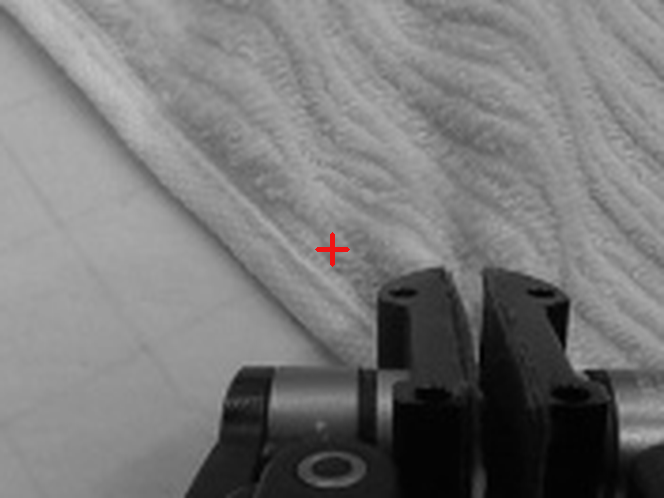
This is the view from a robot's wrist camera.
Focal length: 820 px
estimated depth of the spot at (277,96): 0.142m
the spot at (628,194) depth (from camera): 0.144m
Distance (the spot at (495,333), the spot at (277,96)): 0.070m
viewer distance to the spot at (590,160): 0.148m
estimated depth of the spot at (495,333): 0.088m
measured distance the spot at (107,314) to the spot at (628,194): 0.091m
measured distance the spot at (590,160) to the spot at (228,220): 0.067m
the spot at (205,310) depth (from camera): 0.117m
